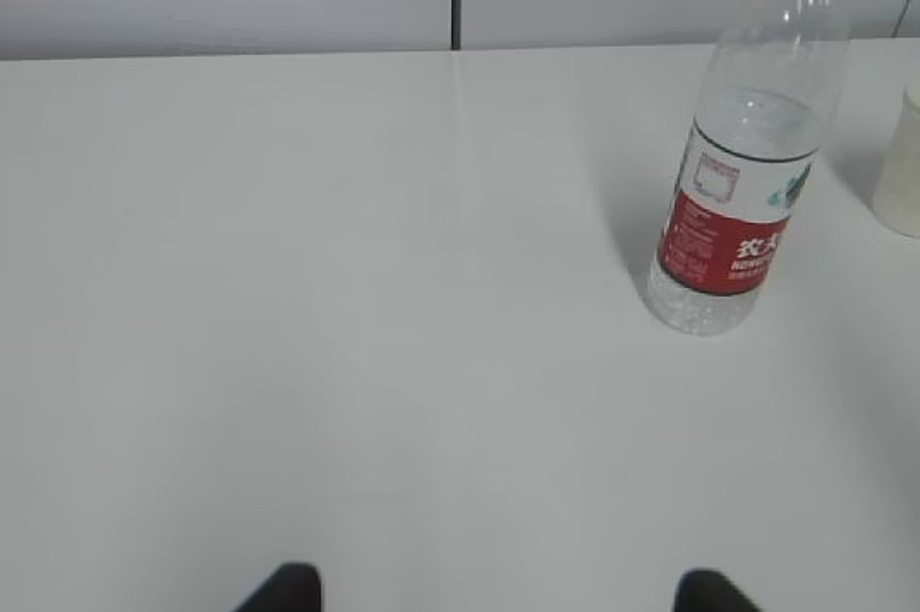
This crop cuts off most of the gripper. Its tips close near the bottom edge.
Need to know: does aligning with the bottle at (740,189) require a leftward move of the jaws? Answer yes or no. No.
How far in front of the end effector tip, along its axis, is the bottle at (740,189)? Roughly 335 millimeters ahead of the tips.
